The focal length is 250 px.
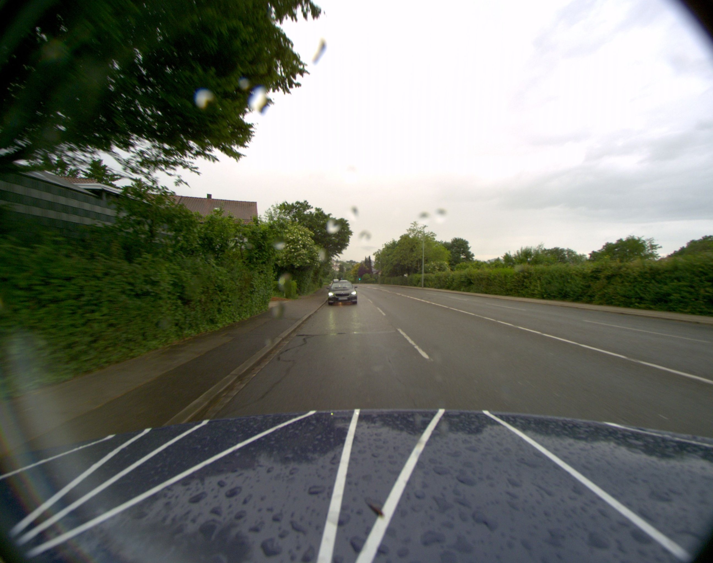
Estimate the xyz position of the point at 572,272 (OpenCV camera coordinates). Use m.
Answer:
(13.25, -0.72, 15.44)

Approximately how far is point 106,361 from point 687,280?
18211 mm

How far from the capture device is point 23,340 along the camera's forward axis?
10.0 ft

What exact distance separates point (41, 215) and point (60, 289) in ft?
14.5

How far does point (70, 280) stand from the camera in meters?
3.51

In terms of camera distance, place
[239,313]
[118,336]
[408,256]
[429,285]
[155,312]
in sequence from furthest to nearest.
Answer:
[408,256]
[429,285]
[239,313]
[155,312]
[118,336]

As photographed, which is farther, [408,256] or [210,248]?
[408,256]

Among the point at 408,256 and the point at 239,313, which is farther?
the point at 408,256

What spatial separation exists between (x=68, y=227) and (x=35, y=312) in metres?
5.16

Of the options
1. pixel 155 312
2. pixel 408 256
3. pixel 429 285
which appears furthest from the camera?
pixel 408 256

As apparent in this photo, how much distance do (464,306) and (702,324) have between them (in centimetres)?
720

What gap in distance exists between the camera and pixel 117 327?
13.8 ft

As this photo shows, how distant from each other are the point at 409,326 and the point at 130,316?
6.76m

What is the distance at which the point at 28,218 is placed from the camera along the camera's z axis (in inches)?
221

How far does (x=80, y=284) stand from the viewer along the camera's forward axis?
367cm

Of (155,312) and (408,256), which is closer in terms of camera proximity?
(155,312)

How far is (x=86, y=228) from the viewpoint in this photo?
6.89m

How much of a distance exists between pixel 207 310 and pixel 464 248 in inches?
2884

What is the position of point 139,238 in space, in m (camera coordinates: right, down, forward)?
(-5.58, -1.18, 6.40)

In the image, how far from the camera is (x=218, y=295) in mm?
7755

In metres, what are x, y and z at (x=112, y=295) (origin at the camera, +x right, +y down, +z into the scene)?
(-4.10, 0.20, 4.19)

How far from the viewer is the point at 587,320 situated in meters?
8.55

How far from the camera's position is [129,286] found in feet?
14.6
